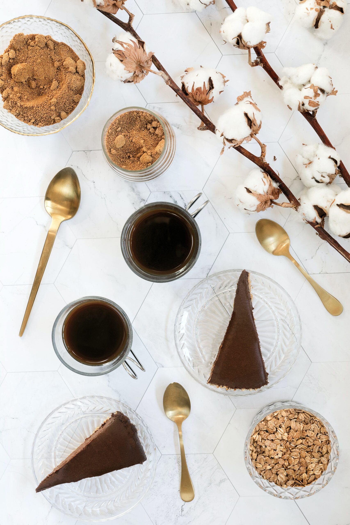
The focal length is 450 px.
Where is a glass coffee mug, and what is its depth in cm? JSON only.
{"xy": [94, 337], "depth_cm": 49.0}
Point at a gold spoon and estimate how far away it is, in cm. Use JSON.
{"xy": [58, 213], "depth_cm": 51.1}
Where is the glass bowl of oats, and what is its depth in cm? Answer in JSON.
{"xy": [290, 450], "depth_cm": 49.8}
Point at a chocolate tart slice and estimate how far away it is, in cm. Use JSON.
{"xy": [239, 346], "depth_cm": 48.3}
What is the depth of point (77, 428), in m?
0.517
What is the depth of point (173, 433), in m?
0.520
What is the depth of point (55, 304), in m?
0.525
